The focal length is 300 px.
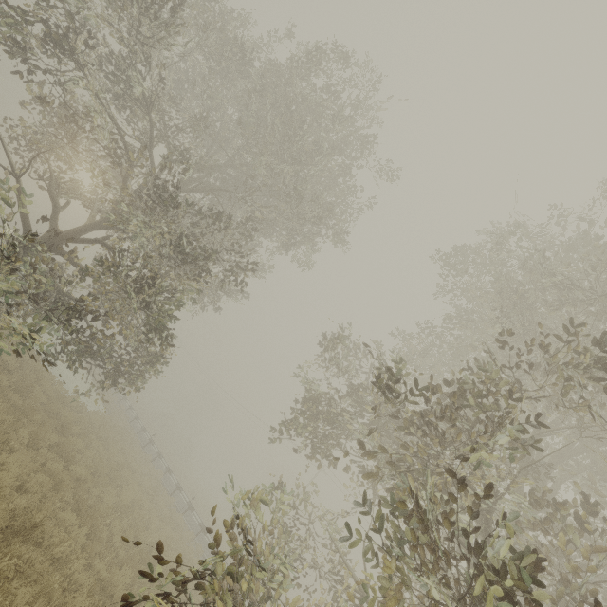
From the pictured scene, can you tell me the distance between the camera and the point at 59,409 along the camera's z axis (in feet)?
42.8

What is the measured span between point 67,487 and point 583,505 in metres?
12.2

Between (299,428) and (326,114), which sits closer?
(299,428)

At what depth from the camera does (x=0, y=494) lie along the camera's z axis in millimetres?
5789

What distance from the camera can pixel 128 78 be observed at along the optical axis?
28.8 feet

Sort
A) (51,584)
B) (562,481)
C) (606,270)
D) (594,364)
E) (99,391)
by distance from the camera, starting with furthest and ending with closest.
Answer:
(99,391), (562,481), (606,270), (51,584), (594,364)

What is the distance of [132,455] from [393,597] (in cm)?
2122

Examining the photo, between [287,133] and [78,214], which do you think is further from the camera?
[78,214]

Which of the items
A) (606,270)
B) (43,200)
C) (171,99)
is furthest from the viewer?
(43,200)

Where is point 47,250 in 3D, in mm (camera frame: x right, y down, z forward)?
(-6580, -1355, 7812)

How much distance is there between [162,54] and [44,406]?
1421 cm

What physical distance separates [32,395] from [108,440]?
6178 mm

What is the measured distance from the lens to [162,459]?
25391 mm

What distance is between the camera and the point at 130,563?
864cm

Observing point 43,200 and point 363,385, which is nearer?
point 363,385

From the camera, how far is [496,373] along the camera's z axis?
485 cm

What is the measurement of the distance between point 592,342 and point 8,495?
11.5 meters

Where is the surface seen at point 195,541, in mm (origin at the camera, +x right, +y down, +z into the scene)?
(-6961, 15363, 19625)

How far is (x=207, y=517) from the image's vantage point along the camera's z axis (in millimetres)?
30281

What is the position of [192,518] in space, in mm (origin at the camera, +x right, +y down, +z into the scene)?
(-8497, 16379, 23141)

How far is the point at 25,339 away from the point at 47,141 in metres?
10.1

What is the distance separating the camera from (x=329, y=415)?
414 inches
